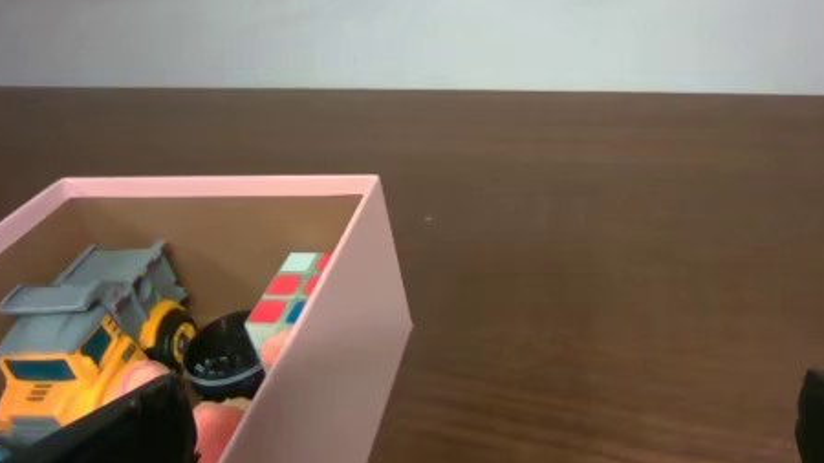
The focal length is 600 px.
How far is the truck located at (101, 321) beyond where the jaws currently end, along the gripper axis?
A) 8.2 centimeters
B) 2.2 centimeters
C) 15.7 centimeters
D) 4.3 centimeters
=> C)
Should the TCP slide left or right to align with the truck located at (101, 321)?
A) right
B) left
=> B)
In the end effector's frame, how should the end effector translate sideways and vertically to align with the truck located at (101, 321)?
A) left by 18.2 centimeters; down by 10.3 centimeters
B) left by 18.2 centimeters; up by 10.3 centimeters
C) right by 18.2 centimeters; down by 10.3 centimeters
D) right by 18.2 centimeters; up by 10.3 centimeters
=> A)
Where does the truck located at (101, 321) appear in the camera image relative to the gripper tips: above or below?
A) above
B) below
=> A)
